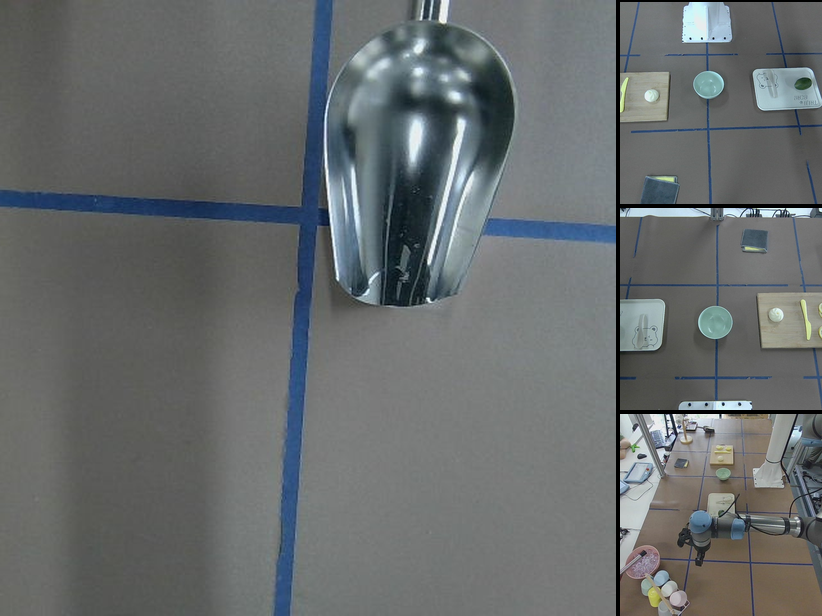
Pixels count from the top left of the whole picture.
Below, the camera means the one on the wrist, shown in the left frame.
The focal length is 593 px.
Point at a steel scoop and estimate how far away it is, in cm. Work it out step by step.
Location: (418, 167)
Edges: (324, 153), (507, 153)
Span in pixels = 507 - 324 = 183 px
Real span ~ 9.3 cm
Distance = focal length * real span / span in pixels = 593 * 9.3 / 183 = 30.1 cm
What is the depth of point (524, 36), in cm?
33.8
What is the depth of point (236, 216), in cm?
34.7
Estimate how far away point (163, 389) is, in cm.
35.2
